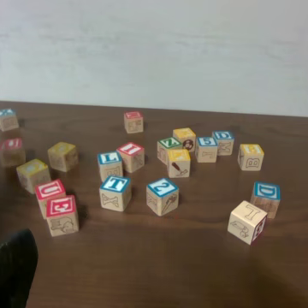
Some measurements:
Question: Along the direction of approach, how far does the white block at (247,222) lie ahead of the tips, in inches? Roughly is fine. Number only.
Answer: 7

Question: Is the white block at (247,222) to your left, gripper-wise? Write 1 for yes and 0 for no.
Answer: 0

